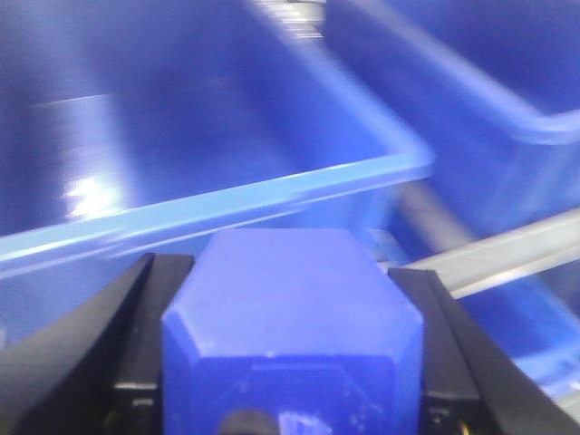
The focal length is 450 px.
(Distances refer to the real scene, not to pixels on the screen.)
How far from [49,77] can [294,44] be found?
0.384 metres

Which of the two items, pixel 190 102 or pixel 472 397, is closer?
pixel 472 397

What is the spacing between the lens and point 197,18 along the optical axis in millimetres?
656

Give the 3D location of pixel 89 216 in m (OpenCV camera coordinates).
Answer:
(-0.227, 0.022, 0.532)

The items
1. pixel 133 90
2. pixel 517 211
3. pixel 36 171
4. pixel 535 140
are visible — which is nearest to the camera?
pixel 535 140

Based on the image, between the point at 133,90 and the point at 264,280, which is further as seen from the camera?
the point at 133,90

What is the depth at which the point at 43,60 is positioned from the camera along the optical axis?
0.612m

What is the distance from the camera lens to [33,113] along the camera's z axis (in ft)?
2.214

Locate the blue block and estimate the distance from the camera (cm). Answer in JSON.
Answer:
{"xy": [290, 308], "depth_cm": 7.9}

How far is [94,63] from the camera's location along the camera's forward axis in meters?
0.645

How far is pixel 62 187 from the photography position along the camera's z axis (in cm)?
56.7

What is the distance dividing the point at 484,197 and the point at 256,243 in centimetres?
43.2

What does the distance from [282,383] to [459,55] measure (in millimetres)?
843

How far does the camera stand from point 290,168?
1.841 feet

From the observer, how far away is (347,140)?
0.426 metres

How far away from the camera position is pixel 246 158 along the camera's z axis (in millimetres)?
608

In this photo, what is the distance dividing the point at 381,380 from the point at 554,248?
571mm

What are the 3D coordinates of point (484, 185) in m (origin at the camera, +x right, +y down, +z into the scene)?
(0.213, -0.013, 0.468)
